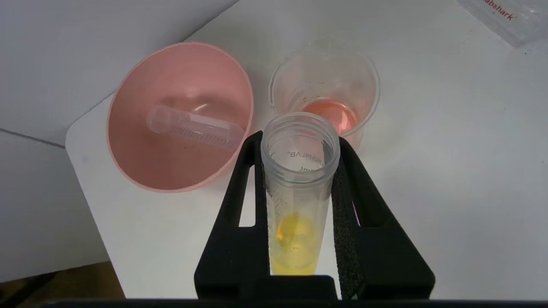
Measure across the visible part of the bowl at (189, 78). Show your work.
Actual size ≈ 14.9 cm
Opposite edges: (145, 188), (215, 46)
Apparent size = √((215 - 145)² + (188 - 46)²) = 158 px
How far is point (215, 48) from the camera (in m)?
0.264
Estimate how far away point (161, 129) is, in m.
0.303
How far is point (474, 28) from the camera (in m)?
0.296
